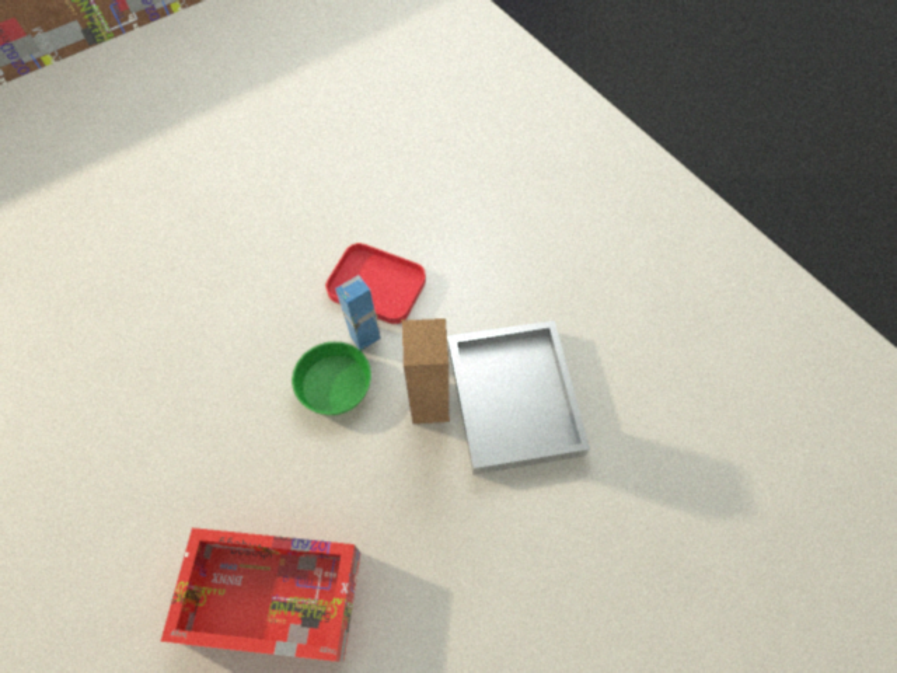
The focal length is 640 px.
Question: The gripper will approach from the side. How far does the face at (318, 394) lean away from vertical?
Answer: about 90°

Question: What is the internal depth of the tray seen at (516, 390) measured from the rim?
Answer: about 15 mm

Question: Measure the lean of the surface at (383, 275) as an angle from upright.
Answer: about 90°

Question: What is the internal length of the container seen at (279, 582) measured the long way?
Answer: about 112 mm

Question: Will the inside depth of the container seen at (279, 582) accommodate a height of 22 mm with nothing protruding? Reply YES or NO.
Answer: YES

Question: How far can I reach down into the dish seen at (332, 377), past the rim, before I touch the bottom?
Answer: about 18 mm

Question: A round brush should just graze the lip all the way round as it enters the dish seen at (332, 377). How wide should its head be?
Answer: about 69 mm

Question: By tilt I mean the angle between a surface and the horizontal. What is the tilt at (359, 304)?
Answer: about 89°

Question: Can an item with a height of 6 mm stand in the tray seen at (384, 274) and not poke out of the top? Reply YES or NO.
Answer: YES

